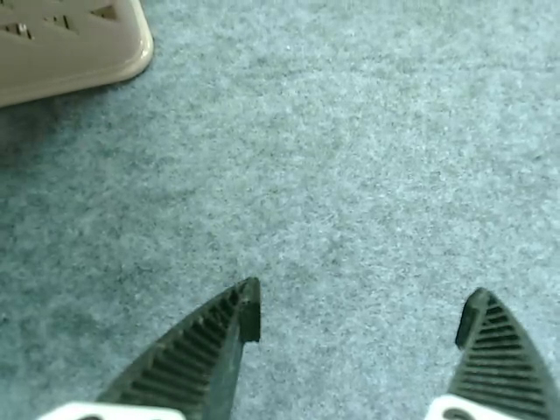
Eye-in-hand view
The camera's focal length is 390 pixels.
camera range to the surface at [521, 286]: 17.6 cm.
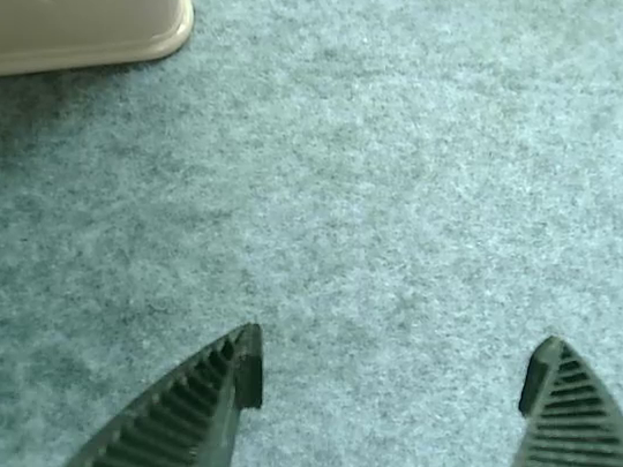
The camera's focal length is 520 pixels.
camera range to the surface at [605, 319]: 18.0 cm.
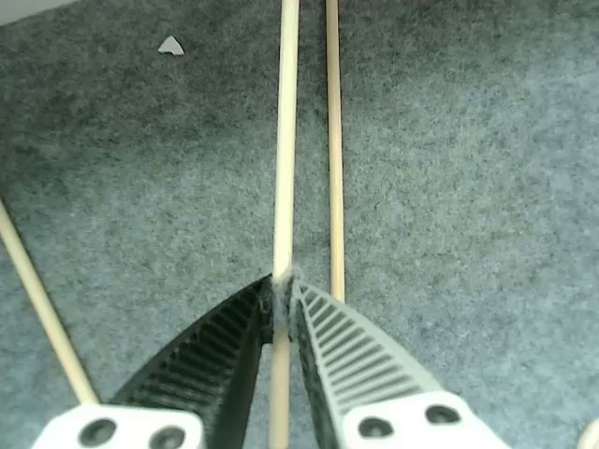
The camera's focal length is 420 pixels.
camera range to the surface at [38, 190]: 18.7 cm.
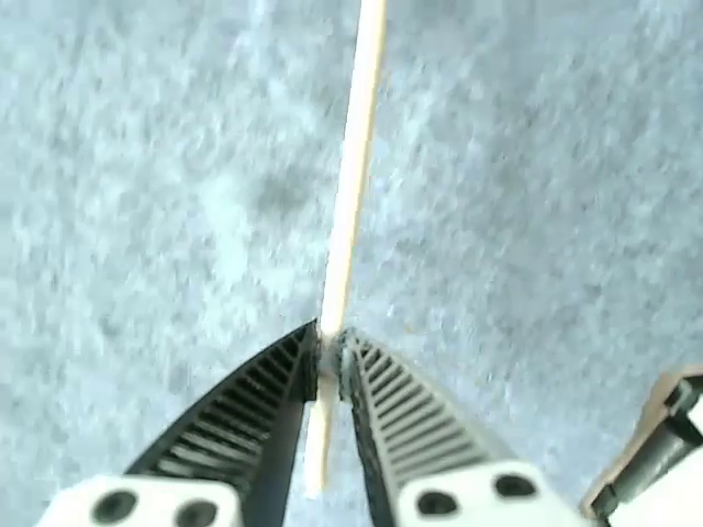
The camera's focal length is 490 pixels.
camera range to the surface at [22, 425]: 20.9 cm.
